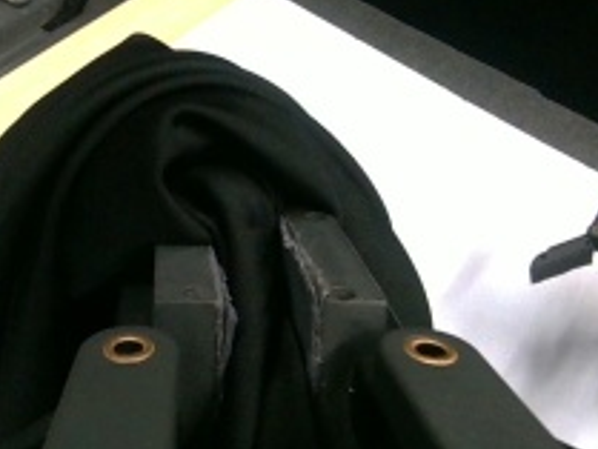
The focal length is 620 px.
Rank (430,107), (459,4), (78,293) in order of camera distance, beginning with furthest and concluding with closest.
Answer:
1. (459,4)
2. (430,107)
3. (78,293)

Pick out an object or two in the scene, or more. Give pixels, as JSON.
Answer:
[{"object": "black cloth", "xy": [153, 181]}]

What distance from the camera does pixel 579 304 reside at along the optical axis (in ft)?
1.726

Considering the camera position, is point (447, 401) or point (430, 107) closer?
point (447, 401)

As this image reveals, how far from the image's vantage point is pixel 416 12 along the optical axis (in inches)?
54.95

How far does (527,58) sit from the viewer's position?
1.344 meters

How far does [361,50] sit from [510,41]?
79.9 centimetres

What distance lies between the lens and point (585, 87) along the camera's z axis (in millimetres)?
1335

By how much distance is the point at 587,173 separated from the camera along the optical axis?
23.99 inches

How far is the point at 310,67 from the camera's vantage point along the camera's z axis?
619 mm

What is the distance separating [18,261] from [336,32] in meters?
0.599

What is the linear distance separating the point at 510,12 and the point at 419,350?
134.5 cm

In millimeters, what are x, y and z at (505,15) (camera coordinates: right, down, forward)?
(396, -412, 1301)

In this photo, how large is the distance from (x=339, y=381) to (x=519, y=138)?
0.579m

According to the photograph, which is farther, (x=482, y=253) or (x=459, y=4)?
(x=459, y=4)

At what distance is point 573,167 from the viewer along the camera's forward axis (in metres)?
0.609

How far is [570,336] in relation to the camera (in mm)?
508

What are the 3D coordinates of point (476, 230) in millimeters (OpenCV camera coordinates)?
(142, 4, 546)
